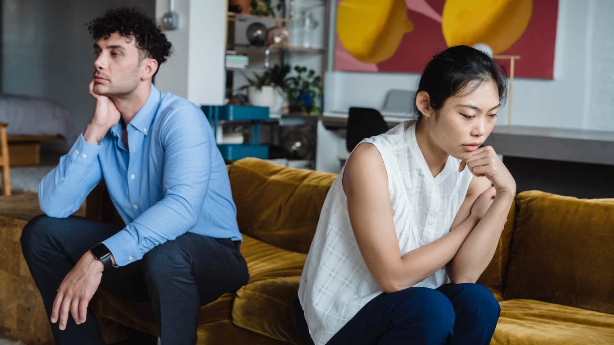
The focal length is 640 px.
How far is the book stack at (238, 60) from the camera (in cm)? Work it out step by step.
Endpoints: (225, 60), (248, 61)
Actual span ≈ 17.5 cm
Span in pixels = √((248 − 225)² + (61 − 60)²) = 23 px
Distance = focal length × actual span / span in pixels = 640 × 17.5 / 23 = 487.0 cm
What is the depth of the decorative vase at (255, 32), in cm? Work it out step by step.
Endpoints: (256, 22), (256, 46)
Actual span ≈ 19.7 cm
Span in pixels = 46 − 22 = 24 px
Distance = focal length × actual span / span in pixels = 640 × 19.7 / 24 = 525.3 cm
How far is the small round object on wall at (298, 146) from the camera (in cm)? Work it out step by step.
Endpoints: (281, 144), (315, 144)
Actual span ≈ 28.6 cm
Span in pixels = 315 − 281 = 34 px
Distance = focal length × actual span / span in pixels = 640 × 28.6 / 34 = 538.4 cm
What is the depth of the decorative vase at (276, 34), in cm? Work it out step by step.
Endpoints: (266, 35), (289, 35)
Actual span ≈ 19.0 cm
Span in pixels = 289 − 266 = 23 px
Distance = focal length × actual span / span in pixels = 640 × 19.0 / 23 = 528.7 cm
